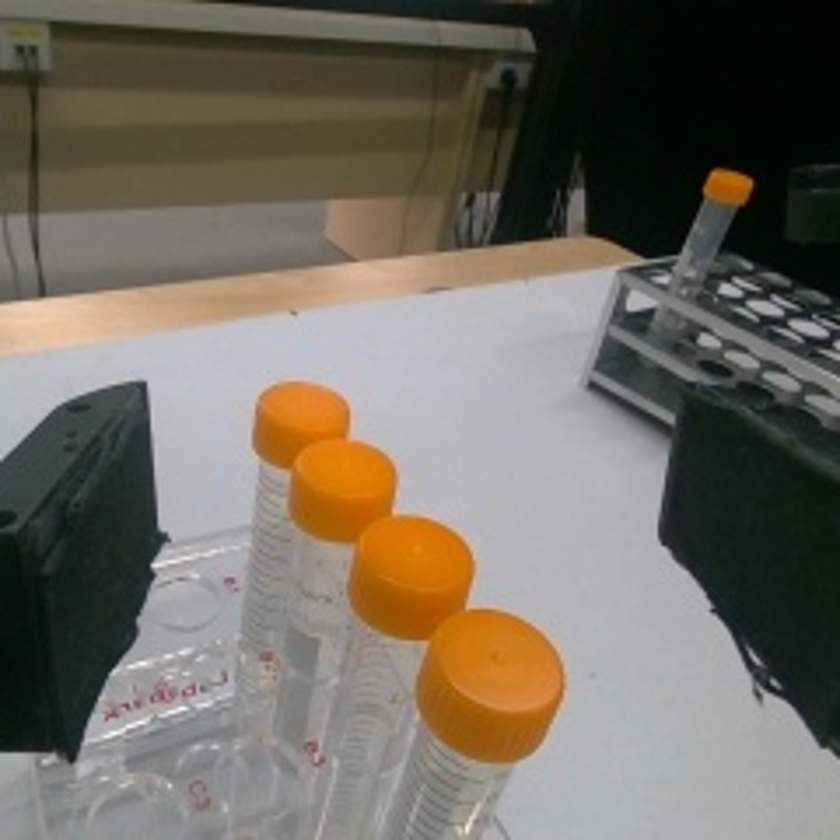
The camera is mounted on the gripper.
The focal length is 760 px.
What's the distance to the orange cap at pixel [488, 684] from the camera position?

0.110 m

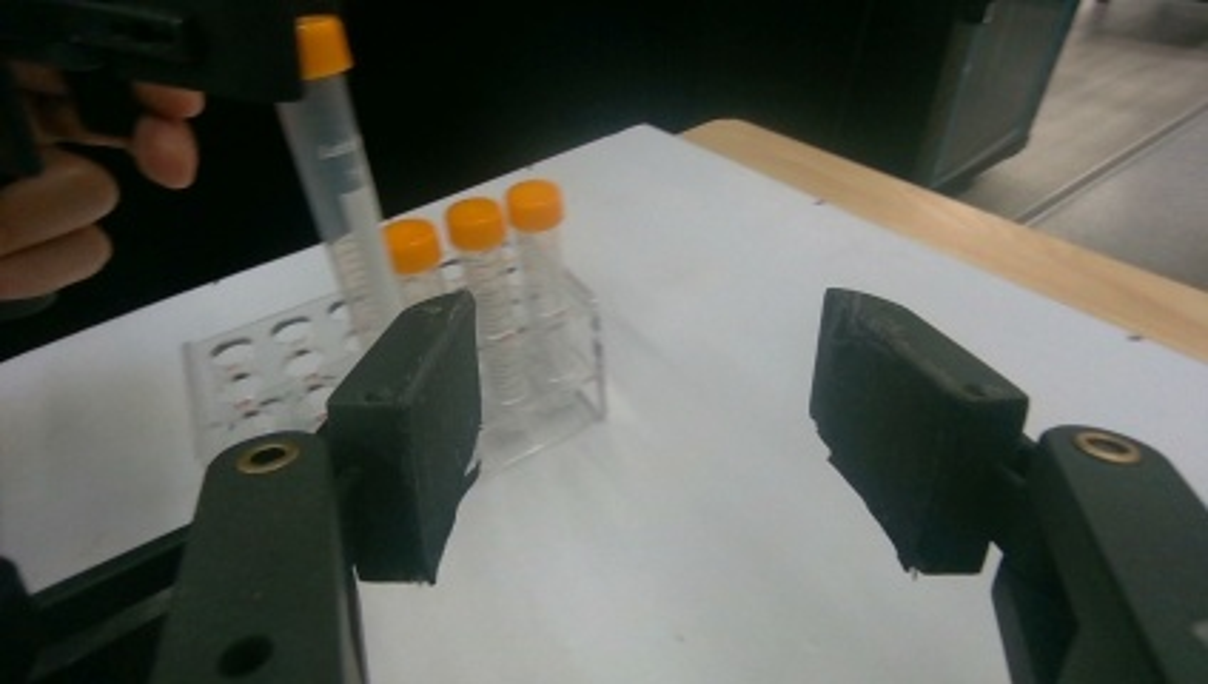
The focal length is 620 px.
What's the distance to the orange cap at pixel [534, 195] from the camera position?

0.223 m

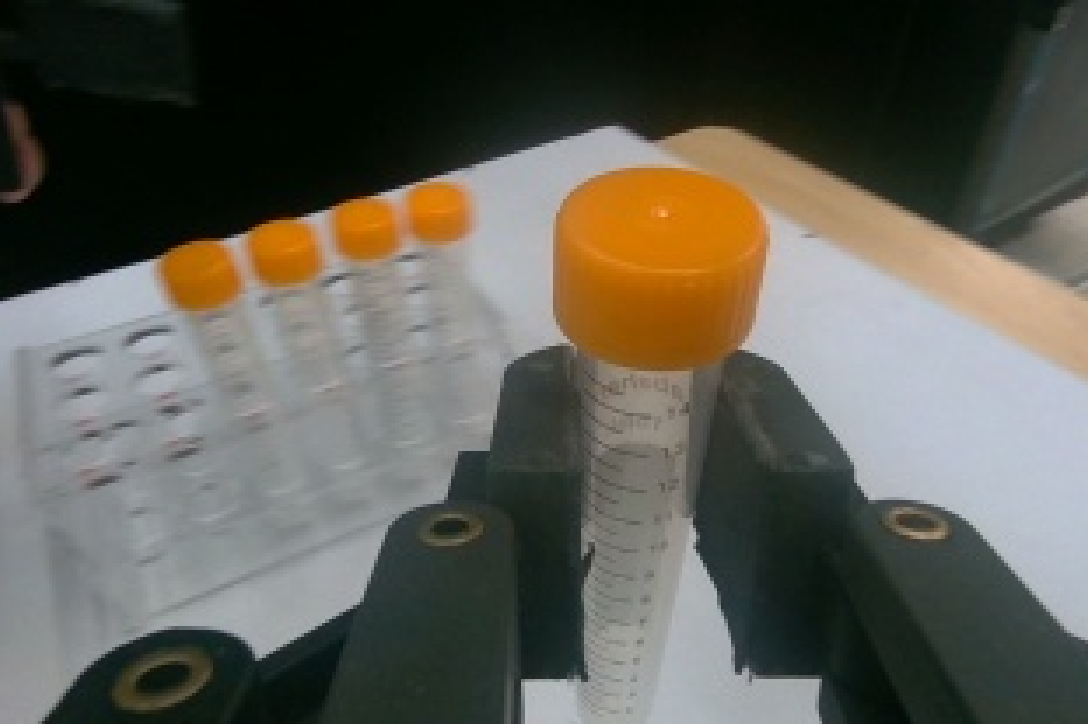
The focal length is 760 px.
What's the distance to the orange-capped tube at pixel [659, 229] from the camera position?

0.068 m

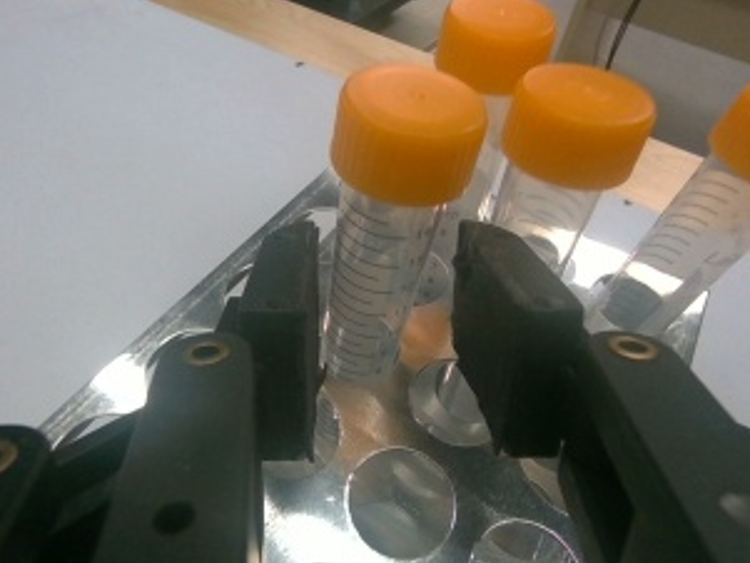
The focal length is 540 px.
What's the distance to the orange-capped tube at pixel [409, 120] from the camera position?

0.069 m

